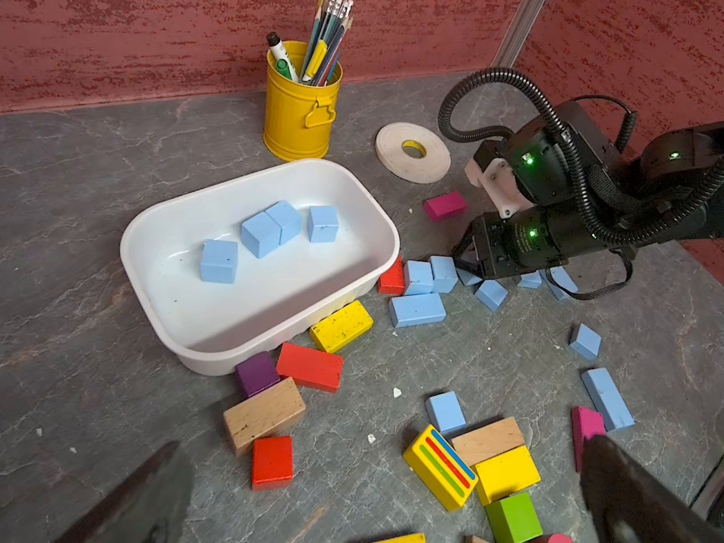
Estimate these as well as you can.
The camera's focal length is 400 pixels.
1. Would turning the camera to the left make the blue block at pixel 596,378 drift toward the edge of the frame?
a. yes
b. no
a.
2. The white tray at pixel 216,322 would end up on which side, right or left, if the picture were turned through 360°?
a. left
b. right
a.
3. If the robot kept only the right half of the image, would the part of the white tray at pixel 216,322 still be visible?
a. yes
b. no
b.
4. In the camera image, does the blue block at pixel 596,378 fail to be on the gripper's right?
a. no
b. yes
a.
